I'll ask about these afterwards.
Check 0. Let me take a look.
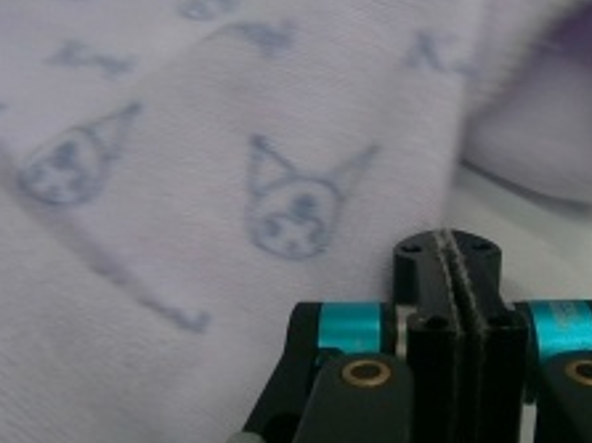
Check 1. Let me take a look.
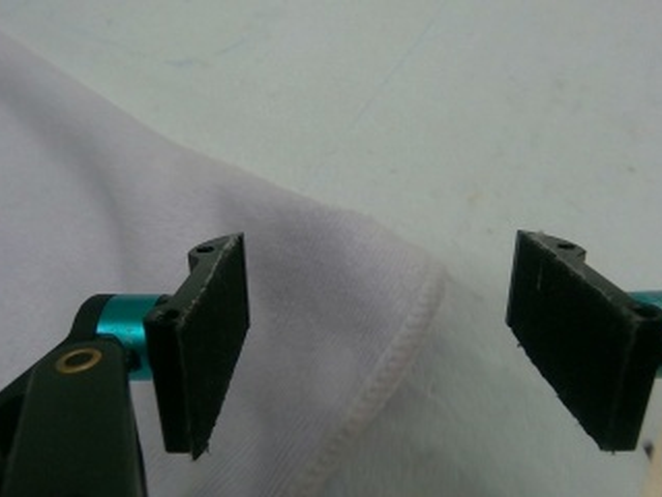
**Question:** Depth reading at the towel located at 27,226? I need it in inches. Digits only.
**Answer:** 6.5

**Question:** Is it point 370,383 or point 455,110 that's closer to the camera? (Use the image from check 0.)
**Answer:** point 370,383

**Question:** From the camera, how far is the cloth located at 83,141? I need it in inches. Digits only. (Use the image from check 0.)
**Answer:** 5.2

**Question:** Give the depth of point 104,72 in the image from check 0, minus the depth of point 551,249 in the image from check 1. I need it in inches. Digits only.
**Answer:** 2.6

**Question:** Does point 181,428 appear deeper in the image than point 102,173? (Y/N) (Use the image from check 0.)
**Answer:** N

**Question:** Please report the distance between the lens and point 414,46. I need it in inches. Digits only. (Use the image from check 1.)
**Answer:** 7.6

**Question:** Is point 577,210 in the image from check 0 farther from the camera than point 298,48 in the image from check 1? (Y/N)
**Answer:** N

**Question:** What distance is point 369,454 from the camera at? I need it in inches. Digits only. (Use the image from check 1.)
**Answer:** 4.6

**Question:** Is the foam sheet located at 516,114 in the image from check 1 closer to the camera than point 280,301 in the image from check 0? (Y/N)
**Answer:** N

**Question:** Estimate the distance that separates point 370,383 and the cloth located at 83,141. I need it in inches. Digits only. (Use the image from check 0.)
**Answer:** 3.6

